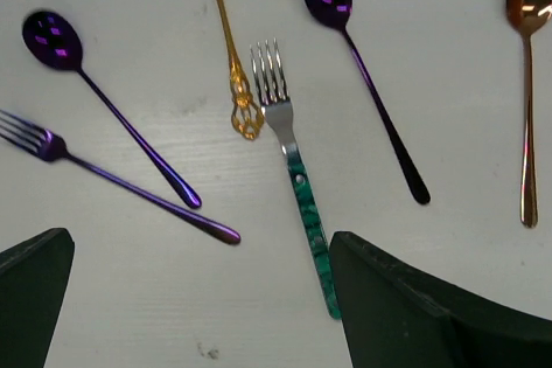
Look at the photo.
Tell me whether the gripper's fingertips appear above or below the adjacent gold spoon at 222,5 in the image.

The gripper's fingertips appear below the adjacent gold spoon at 222,5 in the image.

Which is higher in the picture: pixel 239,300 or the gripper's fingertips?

The gripper's fingertips are higher in the picture.

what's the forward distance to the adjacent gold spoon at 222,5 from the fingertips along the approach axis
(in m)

The adjacent gold spoon at 222,5: 0.276 m.

